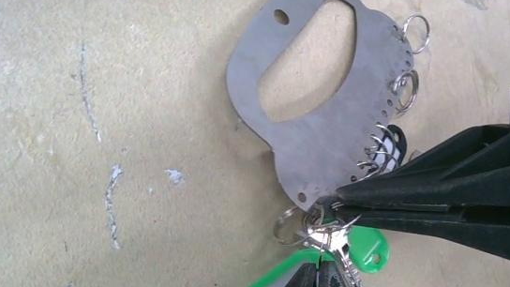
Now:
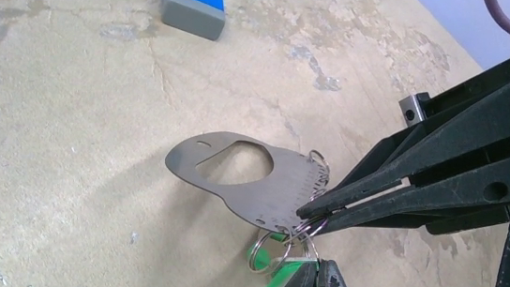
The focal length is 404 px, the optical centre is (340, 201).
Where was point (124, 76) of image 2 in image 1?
out of view
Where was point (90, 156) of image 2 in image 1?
[211, 7]
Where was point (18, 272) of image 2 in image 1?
[114, 129]
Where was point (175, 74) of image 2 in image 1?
out of view
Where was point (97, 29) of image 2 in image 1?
out of view
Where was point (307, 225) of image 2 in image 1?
moved
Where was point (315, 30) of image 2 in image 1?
out of view
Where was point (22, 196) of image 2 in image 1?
[132, 36]
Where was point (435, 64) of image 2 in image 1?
out of view
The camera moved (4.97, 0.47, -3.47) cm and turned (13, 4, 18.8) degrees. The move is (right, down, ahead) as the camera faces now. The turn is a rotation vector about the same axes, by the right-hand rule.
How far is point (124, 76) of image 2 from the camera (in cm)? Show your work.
Same point in image 1: out of view, so can't triangulate
Depth by eye ≈ 25.5 cm
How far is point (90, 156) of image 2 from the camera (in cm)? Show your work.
Same point in image 1: (211, 7)
Lens distortion: small
Without the rotation = (211, 7) rotated by (-13, -4, -18.8) degrees = (150, 158)
Shift in x = 150 − 90 = 60 px
Pixels from centre = 150 − 340 = -190 px
Depth = (focal length × move right − pixels from centre × move ahead) / shift = (404 × 4.97 − (-190) × (-3.47)) / 60 = (2007.88 − 659.3) / 60 = 1348.58 / 60 = 22.5 cm
